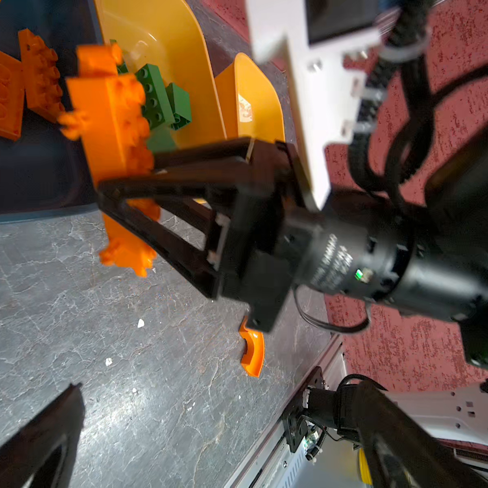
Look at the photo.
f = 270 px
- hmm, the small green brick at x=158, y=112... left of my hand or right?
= left
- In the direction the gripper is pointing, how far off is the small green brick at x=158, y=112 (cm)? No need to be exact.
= 30
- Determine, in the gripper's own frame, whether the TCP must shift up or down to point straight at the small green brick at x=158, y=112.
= up
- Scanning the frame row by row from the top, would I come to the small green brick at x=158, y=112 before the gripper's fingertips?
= yes
